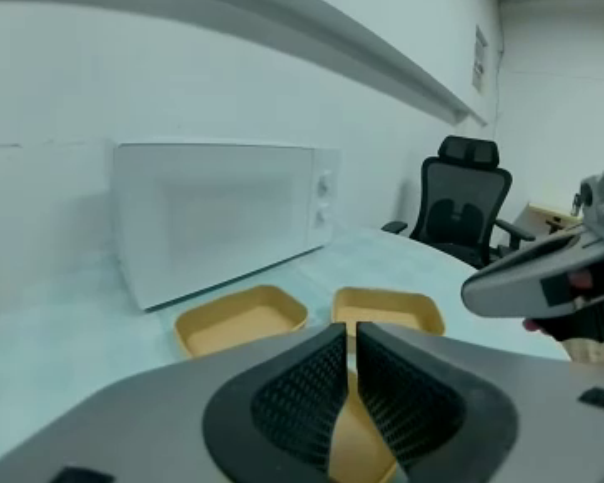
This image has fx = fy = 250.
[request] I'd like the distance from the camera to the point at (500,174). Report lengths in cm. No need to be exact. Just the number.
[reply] 106
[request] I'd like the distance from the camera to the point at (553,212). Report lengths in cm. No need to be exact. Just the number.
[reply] 152
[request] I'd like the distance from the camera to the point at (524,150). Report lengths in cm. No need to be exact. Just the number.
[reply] 182
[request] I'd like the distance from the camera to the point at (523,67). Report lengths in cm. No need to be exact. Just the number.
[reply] 158
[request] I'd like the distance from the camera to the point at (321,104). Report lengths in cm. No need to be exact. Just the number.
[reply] 90
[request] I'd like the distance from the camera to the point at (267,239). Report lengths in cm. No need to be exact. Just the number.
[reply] 50
